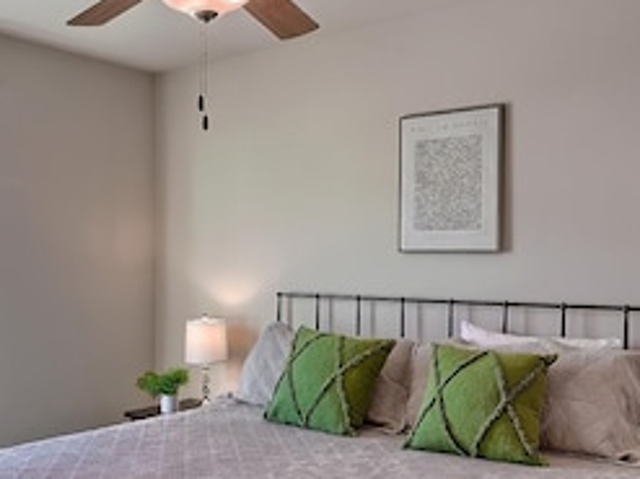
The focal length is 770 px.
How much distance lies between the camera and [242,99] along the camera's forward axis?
4557 mm

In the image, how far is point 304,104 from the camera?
4.30m

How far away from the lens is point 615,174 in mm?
3415

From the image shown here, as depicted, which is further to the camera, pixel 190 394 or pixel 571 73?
pixel 190 394

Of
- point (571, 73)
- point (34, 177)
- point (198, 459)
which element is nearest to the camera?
point (198, 459)

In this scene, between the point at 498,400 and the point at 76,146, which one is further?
the point at 76,146

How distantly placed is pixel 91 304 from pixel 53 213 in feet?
2.02

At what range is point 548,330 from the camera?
140 inches

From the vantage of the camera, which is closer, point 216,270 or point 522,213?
point 522,213

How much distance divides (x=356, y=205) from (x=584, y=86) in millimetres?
1234

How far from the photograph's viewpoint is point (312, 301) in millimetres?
4257

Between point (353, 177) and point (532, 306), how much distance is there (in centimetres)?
113

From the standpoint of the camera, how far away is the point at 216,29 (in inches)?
163

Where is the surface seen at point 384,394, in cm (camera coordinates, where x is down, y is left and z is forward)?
(67, -26, 336)

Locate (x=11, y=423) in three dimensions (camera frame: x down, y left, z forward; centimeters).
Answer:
(101, 171, 408)

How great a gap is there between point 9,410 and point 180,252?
143 centimetres

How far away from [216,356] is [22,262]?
1.20 metres

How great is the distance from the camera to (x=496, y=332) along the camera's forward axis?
3.64 m

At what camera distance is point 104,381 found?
4643mm

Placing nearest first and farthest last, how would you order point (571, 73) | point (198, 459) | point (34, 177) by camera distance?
point (198, 459), point (571, 73), point (34, 177)

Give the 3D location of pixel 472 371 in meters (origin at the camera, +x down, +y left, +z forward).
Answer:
(0.50, -0.56, 2.99)

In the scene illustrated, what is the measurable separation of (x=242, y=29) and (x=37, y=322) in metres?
1.99

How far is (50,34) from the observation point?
409 centimetres
